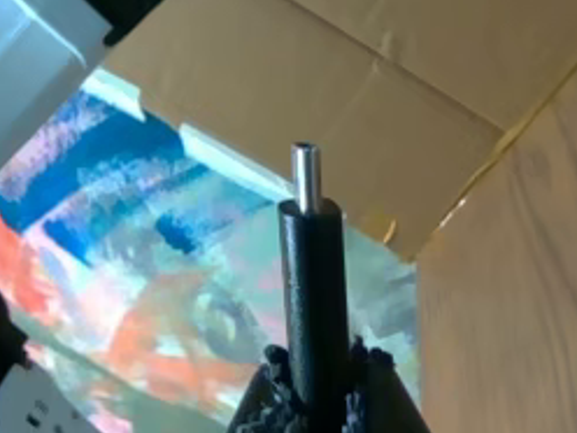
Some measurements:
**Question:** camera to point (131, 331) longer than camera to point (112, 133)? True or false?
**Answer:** True.

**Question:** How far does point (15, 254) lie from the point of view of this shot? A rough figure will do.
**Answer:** 1097 mm.

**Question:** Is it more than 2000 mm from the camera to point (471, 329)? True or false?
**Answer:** False.

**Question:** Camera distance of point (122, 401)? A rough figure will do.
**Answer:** 1220 mm.

